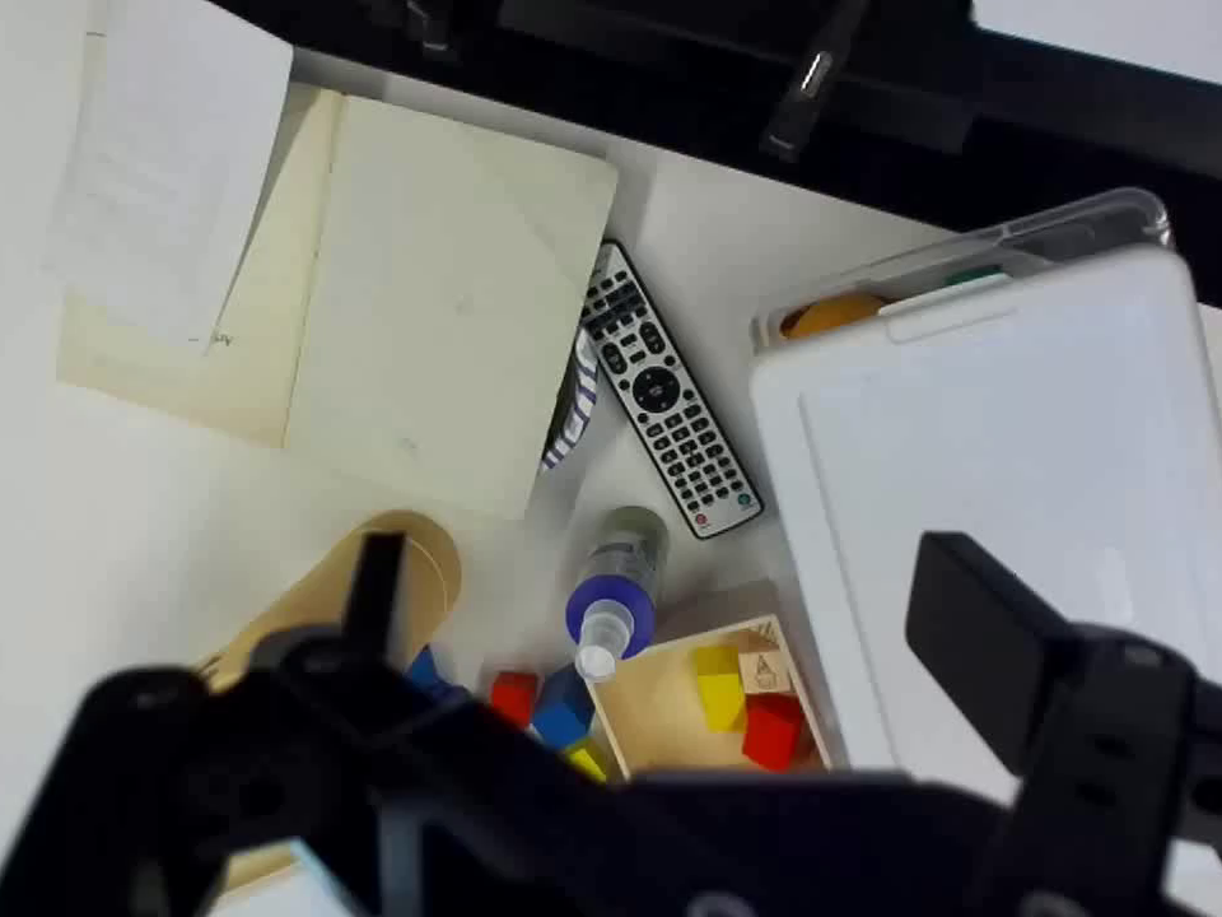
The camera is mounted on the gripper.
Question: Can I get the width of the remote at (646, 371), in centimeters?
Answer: 4.6

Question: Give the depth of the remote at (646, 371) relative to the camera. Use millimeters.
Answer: 596

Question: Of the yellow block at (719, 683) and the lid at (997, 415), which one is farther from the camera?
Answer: yellow block

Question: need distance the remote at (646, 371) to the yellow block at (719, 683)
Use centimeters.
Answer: 21.2

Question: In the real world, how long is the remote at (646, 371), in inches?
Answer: 7.4

